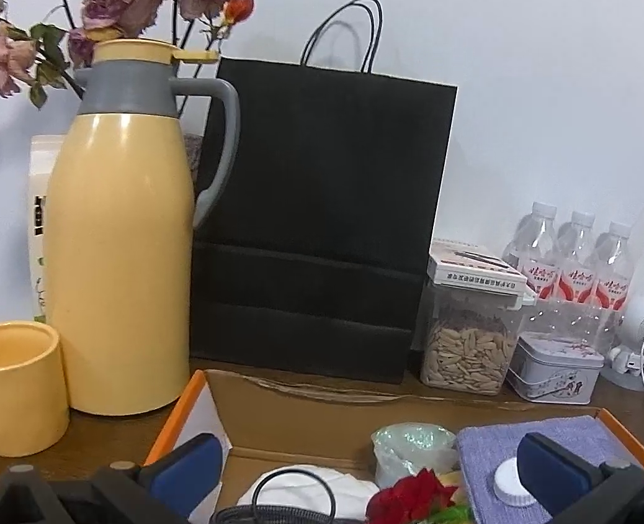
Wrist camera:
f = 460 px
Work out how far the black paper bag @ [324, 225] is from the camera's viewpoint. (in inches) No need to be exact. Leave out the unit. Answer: 19
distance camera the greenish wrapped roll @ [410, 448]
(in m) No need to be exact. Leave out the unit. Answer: 0.29
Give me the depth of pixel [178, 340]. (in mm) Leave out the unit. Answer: 400
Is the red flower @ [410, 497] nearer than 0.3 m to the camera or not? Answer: Yep.
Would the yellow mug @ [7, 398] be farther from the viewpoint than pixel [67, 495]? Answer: Yep.
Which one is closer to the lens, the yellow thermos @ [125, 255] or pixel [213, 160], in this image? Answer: yellow thermos @ [125, 255]
